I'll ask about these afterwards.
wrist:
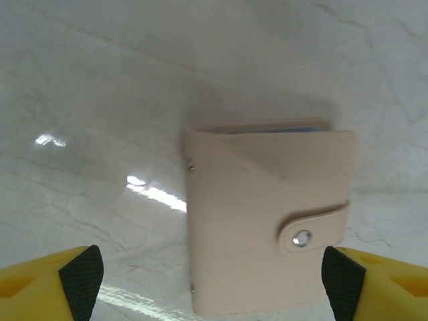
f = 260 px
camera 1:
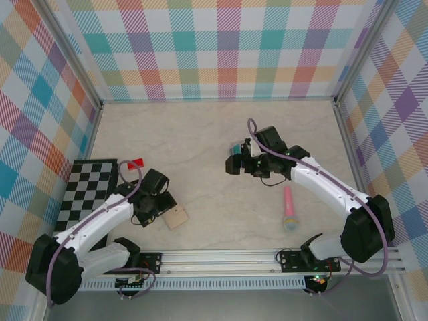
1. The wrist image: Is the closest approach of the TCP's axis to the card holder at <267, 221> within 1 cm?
Nope
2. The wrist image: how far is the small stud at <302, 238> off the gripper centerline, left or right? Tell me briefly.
Around 5 cm right.
